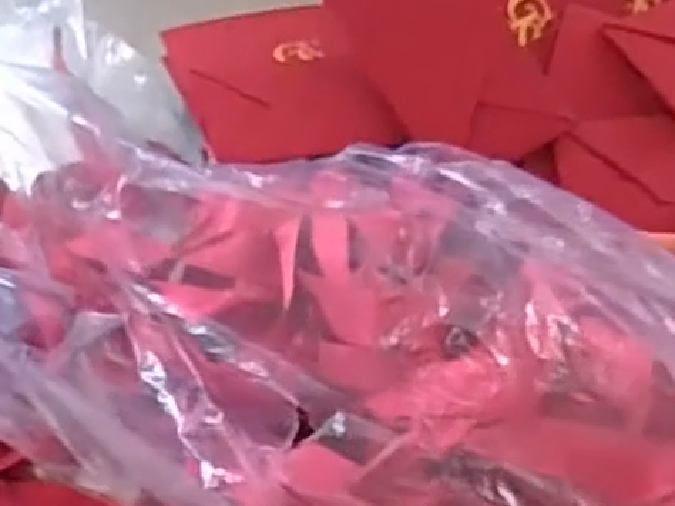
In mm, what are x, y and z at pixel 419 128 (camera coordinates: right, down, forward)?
(40, -60, 519)

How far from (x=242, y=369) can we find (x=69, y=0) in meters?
0.29

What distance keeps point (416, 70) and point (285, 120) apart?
0.229 feet

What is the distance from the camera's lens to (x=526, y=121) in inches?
20.26

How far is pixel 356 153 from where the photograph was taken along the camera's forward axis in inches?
20.04

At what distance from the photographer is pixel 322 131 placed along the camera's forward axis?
1.727 feet

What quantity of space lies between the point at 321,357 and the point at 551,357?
86mm

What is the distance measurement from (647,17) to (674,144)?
7.8 cm

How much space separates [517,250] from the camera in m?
0.42

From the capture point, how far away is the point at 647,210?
19.78 inches

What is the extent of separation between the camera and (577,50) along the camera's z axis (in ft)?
1.79

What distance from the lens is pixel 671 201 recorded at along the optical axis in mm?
505

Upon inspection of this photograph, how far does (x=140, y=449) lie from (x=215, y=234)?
0.364 ft

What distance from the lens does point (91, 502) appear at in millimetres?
416

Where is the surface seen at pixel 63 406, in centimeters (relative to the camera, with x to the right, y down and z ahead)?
(-10.8, 6.1, 39.3)

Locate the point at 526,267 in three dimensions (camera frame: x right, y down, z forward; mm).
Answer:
(74, 6, 412)

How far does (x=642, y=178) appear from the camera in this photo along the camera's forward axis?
0.51 m
